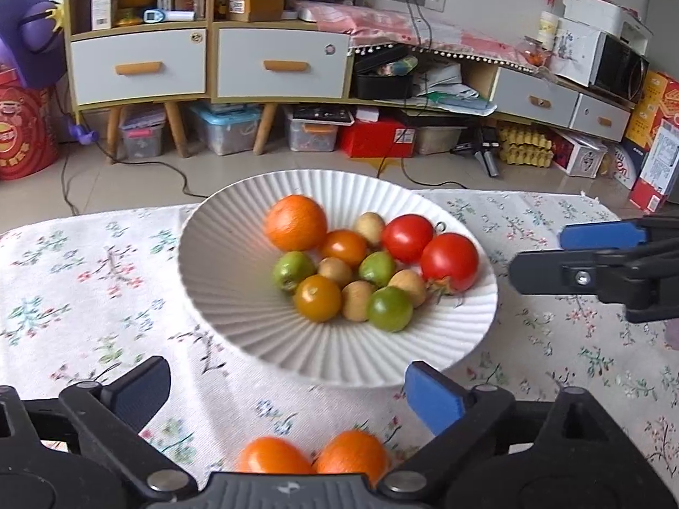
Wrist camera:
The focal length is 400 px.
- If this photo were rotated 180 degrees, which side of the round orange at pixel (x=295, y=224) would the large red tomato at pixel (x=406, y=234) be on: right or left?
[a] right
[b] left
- [b] left
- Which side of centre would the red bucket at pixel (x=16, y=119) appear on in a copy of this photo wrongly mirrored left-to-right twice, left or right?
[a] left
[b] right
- [a] left
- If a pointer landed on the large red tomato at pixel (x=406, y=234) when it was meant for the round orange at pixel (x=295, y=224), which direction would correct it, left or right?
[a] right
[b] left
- [b] left
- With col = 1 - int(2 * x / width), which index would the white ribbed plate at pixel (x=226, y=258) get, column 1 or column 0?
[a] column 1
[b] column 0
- [a] column 1
